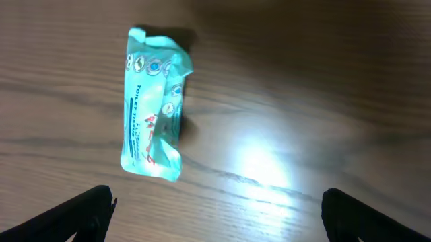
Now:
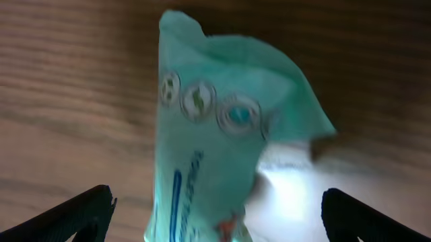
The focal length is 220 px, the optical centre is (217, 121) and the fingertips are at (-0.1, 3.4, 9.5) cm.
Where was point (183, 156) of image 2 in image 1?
[133, 89]
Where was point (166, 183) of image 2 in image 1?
[127, 107]
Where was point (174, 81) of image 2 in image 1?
[131, 57]
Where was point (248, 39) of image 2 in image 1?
[163, 37]
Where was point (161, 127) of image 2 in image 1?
[126, 79]
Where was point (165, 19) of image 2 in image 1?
[131, 31]
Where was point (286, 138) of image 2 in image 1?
[175, 75]
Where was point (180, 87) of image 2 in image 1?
[133, 59]
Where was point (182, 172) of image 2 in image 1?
[133, 97]
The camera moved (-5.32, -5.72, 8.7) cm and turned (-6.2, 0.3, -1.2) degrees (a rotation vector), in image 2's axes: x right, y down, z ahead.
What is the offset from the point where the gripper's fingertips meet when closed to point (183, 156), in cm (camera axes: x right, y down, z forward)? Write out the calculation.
In image 1: (133, 89)
Lens distortion: small
Without the rotation = (133, 89) rotated by (6.2, -0.3, 1.2) degrees = (131, 62)
Disparity in y = 62 - 156 = -94 px
Pixels from centre = 62 - 121 = -59 px
Depth = (focal length * move down - pixels from centre * move ahead) / disparity = (220 * (-5.72) - (-59) * 8.7) / (-94) = (-1258.4 - (-513.3)) / (-94) = -745.1 / (-94) = 7.9 cm
Right of the camera = (x - centre x) * depth / focal length = (183 - 217) * 7.9 / 220 = -1.2 cm
Down from the camera = (y - centre y) * depth / focal length = (156 - 121) * 7.9 / 220 = 1.3 cm
Offset = (right, down, depth) - fingertips = (-1.2, 1.3, 7.9) - (-0.1, 3.4, 9.5) = (-1.1, -2.1, -1.6) cm
Between the fingers? no
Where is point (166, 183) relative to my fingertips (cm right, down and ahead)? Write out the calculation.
In image 1: (127, 107)
Lens distortion: small
Without the rotation = (127, 107) rotated by (6.2, -0.3, 1.2) degrees = (125, 81)
Disparity in y = 81 - 183 = -102 px
Pixels from centre = 81 - 121 = -40 px
Depth = (focal length * move down - pixels from centre * move ahead) / disparity = (220 * (-5.72) - (-40) * 8.7) / (-102) = (-1258.4 - (-348)) / (-102) = -910.4 / (-102) = 8.9 cm
Right of the camera = (x - centre x) * depth / focal length = (166 - 217) * 8.9 / 220 = -2.1 cm
Down from the camera = (y - centre y) * depth / focal length = (183 - 121) * 8.9 / 220 = 2.5 cm
Offset = (right, down, depth) - fingertips = (-2.1, 2.5, 8.9) - (-0.1, 3.4, 9.5) = (-2.0, -0.9, -0.6) cm
Between the fingers? maybe
